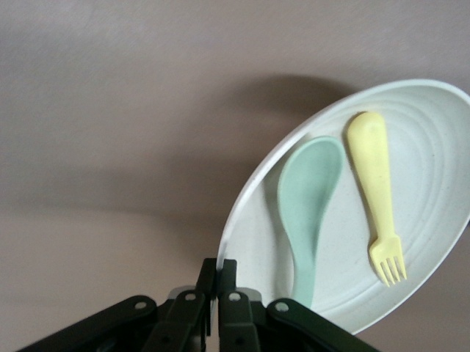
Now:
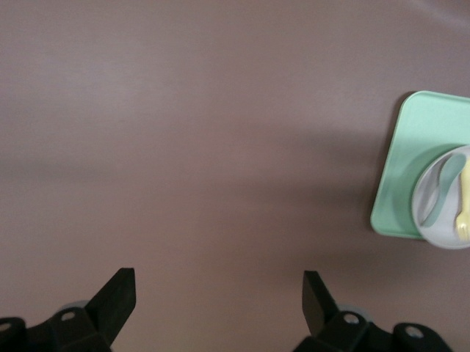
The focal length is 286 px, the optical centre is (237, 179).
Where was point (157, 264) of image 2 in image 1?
[40, 279]
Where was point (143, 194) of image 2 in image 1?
out of view
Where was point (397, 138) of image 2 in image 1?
out of view
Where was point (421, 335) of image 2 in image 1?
on the gripper
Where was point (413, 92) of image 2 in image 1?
out of view
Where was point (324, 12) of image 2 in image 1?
out of view
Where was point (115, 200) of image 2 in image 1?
out of view
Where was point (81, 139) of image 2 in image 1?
out of view
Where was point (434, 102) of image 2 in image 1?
out of view
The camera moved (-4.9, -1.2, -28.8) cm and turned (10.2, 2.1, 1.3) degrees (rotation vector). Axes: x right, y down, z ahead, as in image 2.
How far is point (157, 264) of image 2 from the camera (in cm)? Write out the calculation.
Match in image 1: (40, 279)
Lens distortion: small
Corrected for the turn = (40, 279) rotated by (-10.2, -2.1, -1.3) degrees = (9, 350)
Shift in x = 9 - 157 = -148 px
Pixels from centre = 9 - 237 = -228 px
Depth = (focal length * move right - pixels from centre * move ahead) / shift = (286 * (-4.9) - (-228) * (-28.8)) / (-148) = (-1401.4 - 6566.4) / (-148) = -7967.8 / (-148) = 53.8 cm
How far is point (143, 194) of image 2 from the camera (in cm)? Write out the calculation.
Match in image 1: out of view, so can't triangulate
Depth ≈ 50.0 cm
